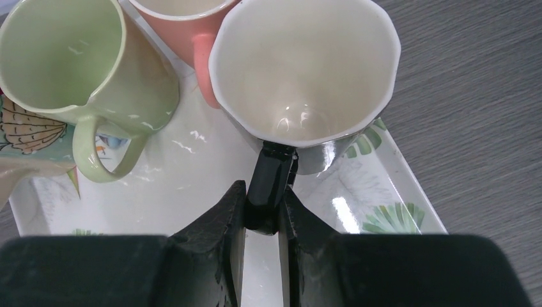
Getting the pink mug seen at column 185, row 20 to the leaf-print tray seen at column 365, row 195 means moving it which way on screen, right or left? right
In the photo, does the green mug seen at column 87, row 75 lie right or left of the pink mug seen at column 185, row 20? left
Going by the photo, to move the white mug seen at column 303, row 60 to where the green mug seen at column 87, row 75 is, would you go right or left? left
To reach where the green mug seen at column 87, row 75 sits, must the pink mug seen at column 185, row 20 move closer to the camera or farther from the camera? farther
In the image, should the pink mug seen at column 185, row 20 move up or down to reach the leaf-print tray seen at column 365, row 195? down
With the leaf-print tray seen at column 365, row 195 as the fixed target, is the white mug seen at column 303, row 60 moved down or up in the image? down
